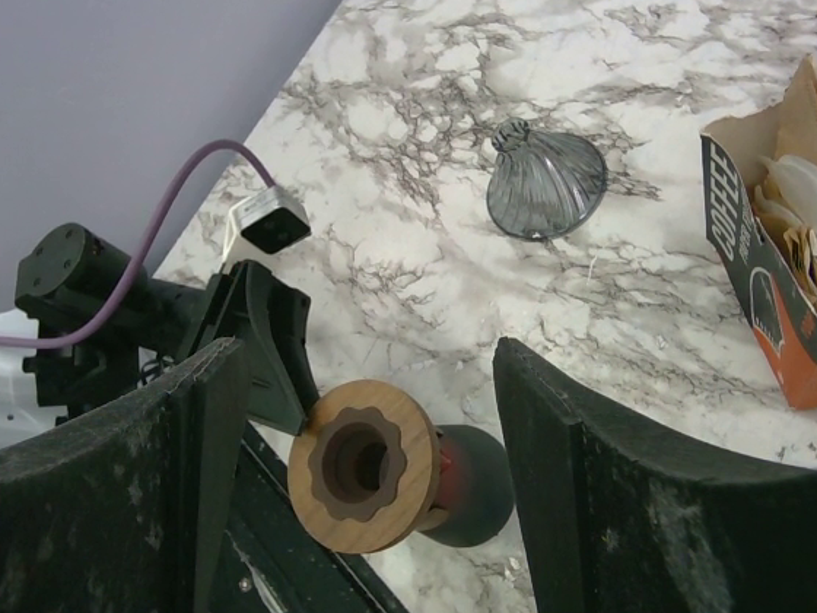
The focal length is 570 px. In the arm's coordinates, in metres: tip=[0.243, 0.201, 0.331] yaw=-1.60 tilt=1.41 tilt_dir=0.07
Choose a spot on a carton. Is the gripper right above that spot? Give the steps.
Carton: pixel (810, 359)
Where the gripper would land: (624, 499)
Offset right in the picture ≈ 0.118 m
Offset up in the picture ≈ 0.044 m
Picture right, in the arm's axes = (cos(yaw), sin(yaw)) = (cos(-1.60), sin(-1.60)) = (-0.029, -1.000)
Picture up, in the arm's axes = (-sin(yaw), cos(yaw)) = (1.000, -0.029)
Move = offset right · picture right + offset up · picture up = 0.118 · (-0.029, -1.000) + 0.044 · (1.000, -0.029) = (0.041, -0.119) m
New position = tip + move = (0.243, 0.201) + (0.041, -0.119) = (0.284, 0.082) m
Distance to move = √(0.041² + (-0.119)²) = 0.126 m
Lined up (within 0.02 m)? 0.126 ≥ 0.02, so no
